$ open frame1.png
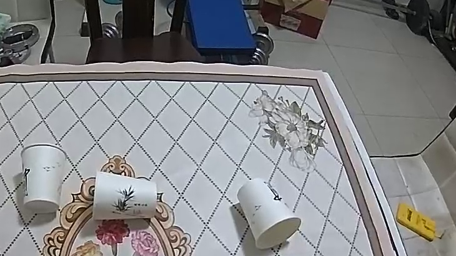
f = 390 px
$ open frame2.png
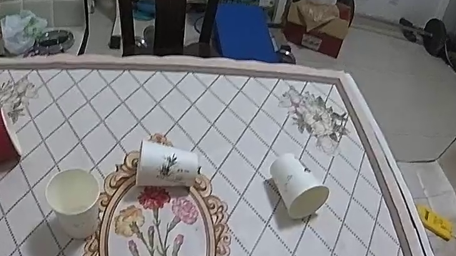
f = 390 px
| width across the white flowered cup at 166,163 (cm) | 6 |
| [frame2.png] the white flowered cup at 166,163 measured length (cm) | 10 |
